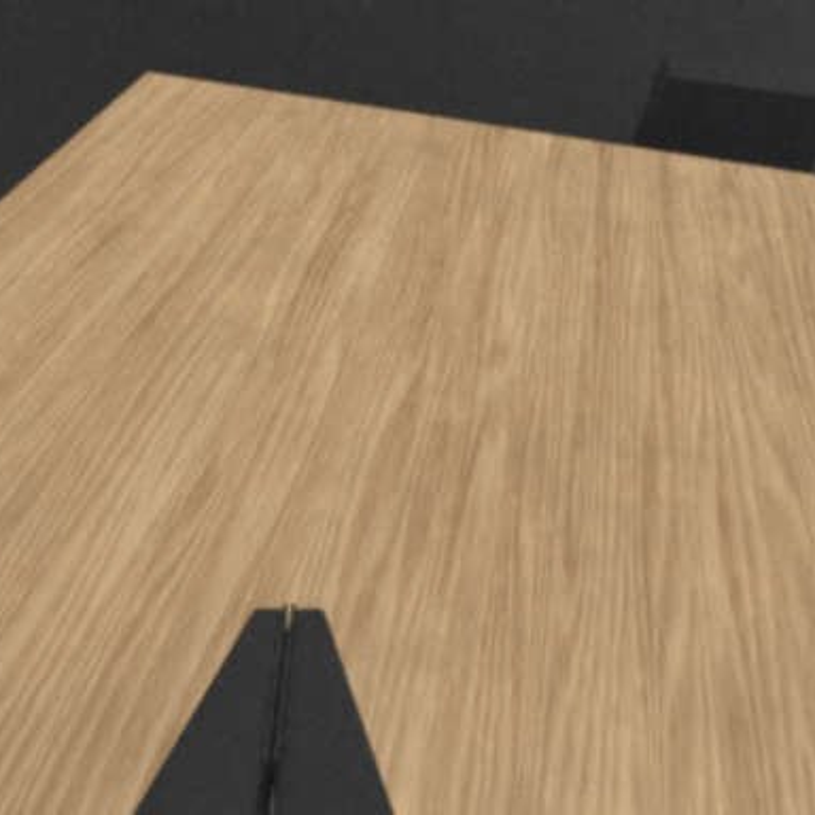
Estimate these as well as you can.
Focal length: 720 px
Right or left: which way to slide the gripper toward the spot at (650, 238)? Right
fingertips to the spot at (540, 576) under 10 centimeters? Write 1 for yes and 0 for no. 0
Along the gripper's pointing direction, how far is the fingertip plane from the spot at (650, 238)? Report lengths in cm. Approximately 38.0 centimeters
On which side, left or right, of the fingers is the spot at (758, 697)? Right
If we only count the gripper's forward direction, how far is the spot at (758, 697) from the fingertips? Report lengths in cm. Approximately 10.2 centimeters
